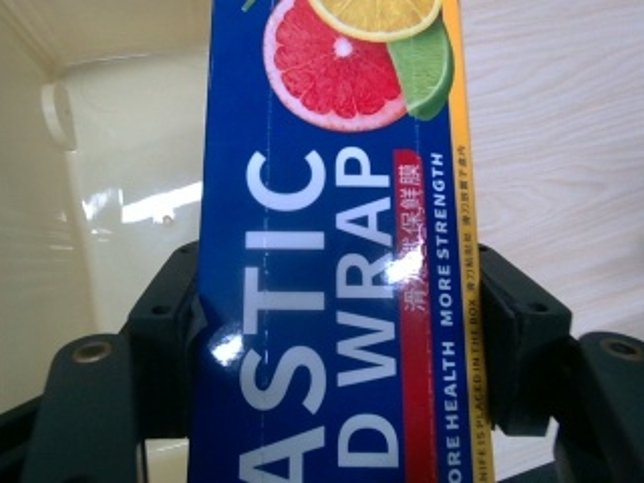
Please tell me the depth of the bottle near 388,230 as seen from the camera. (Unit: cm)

Not visible

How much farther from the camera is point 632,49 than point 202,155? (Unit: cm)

~11.2 cm

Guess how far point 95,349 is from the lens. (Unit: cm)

~6.7 cm

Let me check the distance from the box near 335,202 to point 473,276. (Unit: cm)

~3.0 cm

